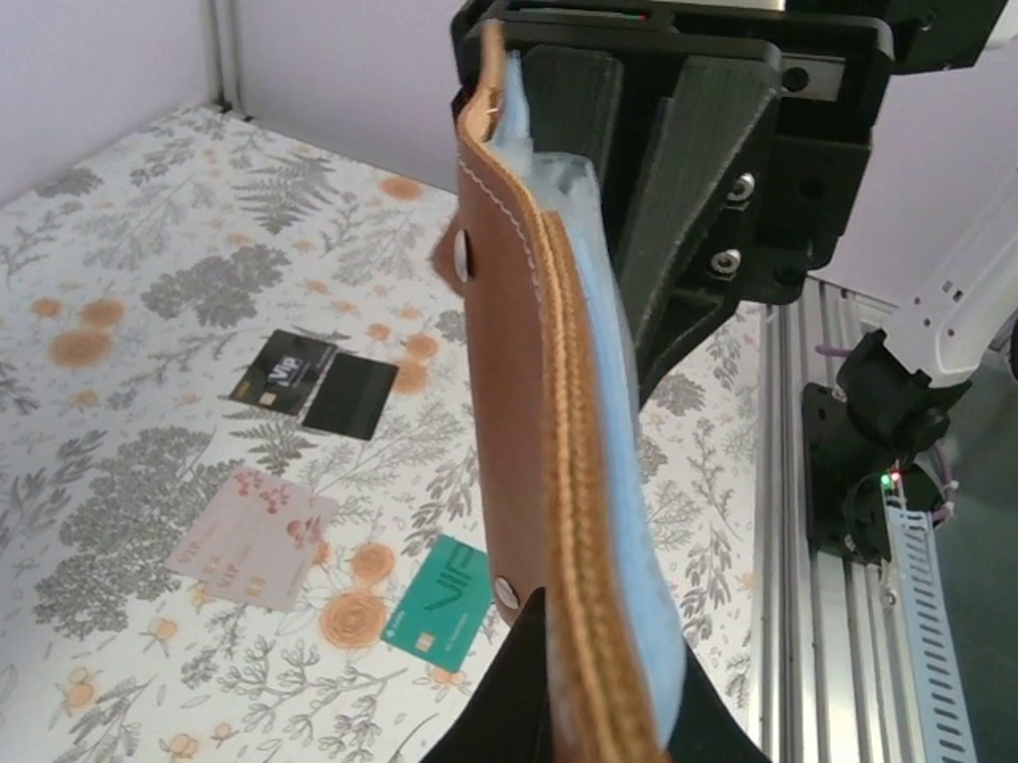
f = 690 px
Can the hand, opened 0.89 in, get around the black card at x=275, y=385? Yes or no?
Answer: no
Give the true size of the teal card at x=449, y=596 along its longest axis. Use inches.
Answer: 3.2 in
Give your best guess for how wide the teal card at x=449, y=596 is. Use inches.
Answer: 2.0 in
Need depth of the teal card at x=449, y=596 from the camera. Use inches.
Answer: 18.0 in
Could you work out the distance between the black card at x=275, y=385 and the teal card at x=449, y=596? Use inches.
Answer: 8.8 in
